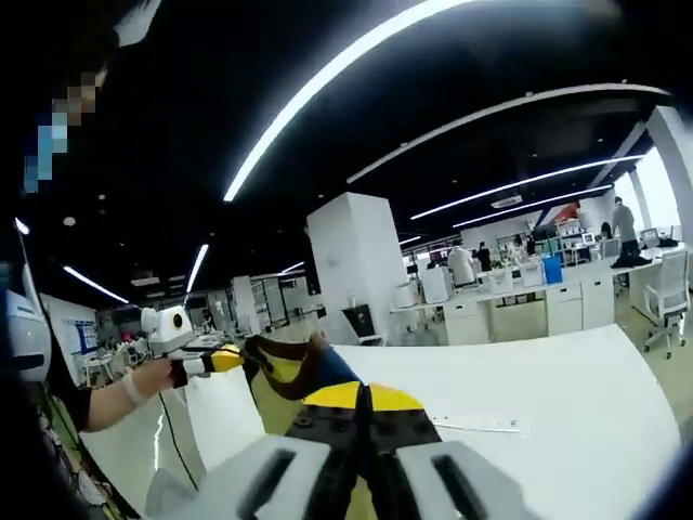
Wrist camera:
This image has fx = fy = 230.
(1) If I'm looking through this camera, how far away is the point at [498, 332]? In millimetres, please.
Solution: 3068 millimetres
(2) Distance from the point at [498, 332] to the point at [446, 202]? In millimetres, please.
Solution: 3022 millimetres
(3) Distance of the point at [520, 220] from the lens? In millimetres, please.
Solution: 5043 millimetres
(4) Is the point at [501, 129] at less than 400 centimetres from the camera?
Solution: yes
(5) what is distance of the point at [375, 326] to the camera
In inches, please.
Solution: 118.1 inches
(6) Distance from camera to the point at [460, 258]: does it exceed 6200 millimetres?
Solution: no
